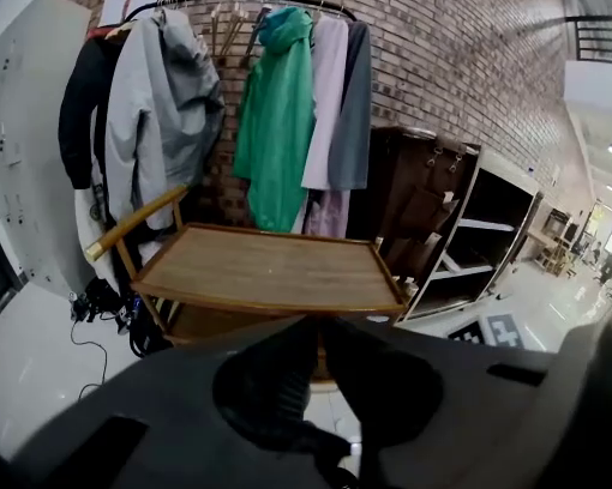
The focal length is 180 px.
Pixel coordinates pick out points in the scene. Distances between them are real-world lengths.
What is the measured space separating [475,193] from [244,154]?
1580 mm

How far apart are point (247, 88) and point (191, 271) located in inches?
31.18

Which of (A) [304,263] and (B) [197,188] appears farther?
(B) [197,188]

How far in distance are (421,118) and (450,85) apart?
0.339 meters

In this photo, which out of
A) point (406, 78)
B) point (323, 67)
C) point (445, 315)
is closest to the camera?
point (323, 67)

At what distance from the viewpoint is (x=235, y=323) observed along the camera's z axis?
0.562 metres

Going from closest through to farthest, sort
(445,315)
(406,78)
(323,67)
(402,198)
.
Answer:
(323,67) → (402,198) → (406,78) → (445,315)

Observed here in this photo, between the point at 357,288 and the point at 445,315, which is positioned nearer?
the point at 357,288

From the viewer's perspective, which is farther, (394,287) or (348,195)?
(348,195)

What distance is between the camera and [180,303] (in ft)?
1.826

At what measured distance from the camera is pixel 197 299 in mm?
345

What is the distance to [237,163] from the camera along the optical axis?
761 mm

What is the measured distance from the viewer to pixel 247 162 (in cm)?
73.8

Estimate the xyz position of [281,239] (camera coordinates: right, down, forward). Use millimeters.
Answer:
(-81, -17, 593)

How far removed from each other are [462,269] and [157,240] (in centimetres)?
163.0

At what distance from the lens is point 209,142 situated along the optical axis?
2.431ft

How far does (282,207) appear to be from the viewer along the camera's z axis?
0.565m

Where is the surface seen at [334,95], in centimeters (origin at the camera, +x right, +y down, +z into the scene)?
(7.2, -41.4, 40.5)

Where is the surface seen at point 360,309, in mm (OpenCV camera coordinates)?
(114, 140, 364)

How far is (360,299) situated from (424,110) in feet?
3.734

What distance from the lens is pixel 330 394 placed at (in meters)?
0.725

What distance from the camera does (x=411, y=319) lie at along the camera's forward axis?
3.049 ft

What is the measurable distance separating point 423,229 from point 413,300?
1.393 ft
